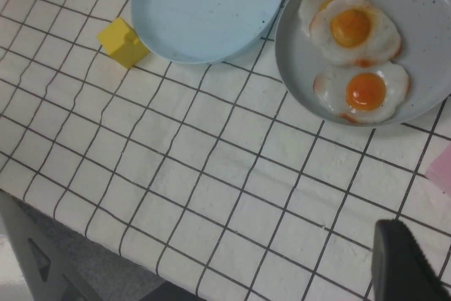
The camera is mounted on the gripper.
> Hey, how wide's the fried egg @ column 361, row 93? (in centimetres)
Close to 5.6 cm.
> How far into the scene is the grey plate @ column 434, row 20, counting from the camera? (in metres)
0.371 m, roughly.
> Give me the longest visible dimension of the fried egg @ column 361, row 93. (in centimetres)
It measures roughly 8.5 cm.
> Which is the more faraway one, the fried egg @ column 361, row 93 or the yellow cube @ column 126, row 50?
the yellow cube
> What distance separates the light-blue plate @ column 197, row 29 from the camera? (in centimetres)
The light-blue plate @ column 197, row 29 sits about 43.7 cm away.
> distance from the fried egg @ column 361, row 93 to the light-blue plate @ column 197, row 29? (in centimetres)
I'd say 20.4 cm.
